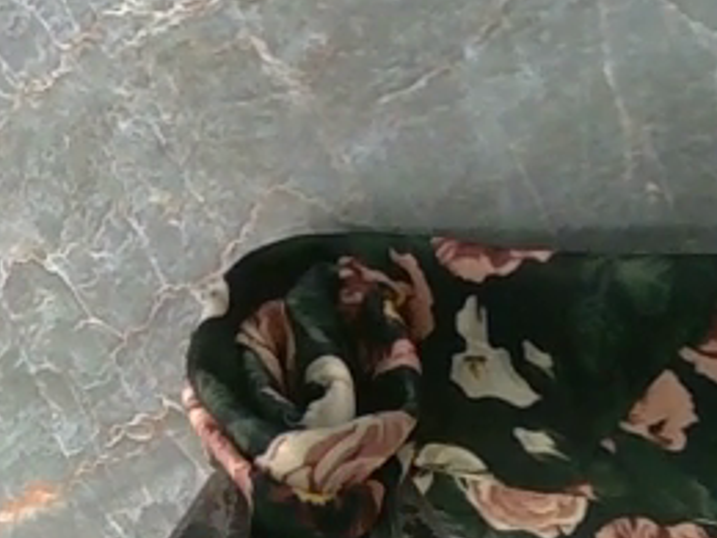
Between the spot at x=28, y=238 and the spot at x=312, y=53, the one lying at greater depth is the spot at x=28, y=238.
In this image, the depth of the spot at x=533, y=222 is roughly 14.5 centimeters.
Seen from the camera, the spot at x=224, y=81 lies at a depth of 16.9 centimeters.
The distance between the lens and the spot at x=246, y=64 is 16.5 centimeters.
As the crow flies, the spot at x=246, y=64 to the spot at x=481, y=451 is 6.2 centimeters.
